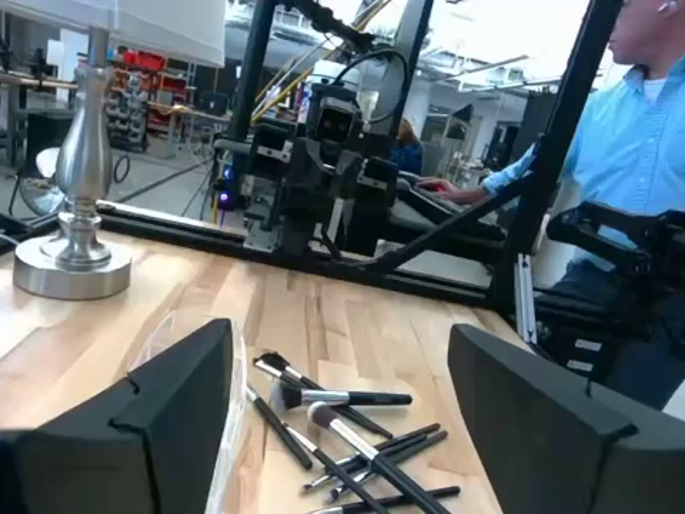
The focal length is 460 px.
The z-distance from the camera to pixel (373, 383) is 41.0 cm.
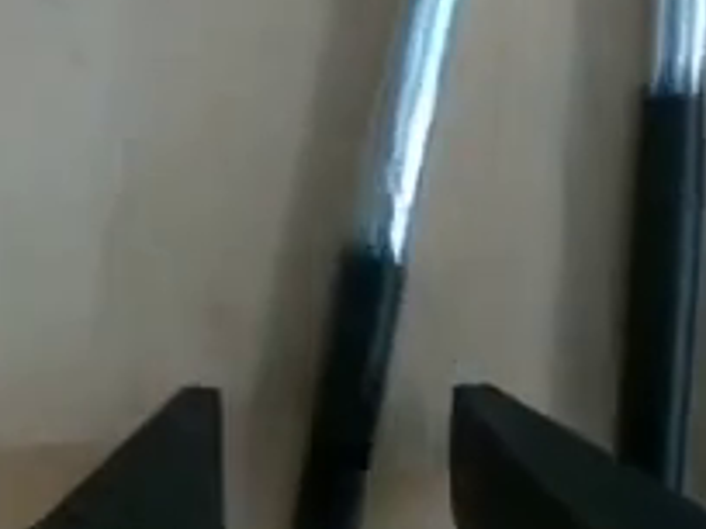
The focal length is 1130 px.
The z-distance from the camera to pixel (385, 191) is 11.6 cm.
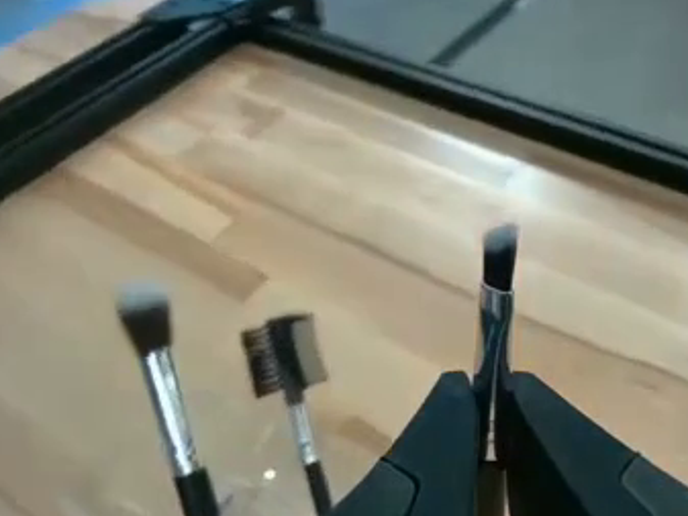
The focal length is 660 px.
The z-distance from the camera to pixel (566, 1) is 228.8 cm.
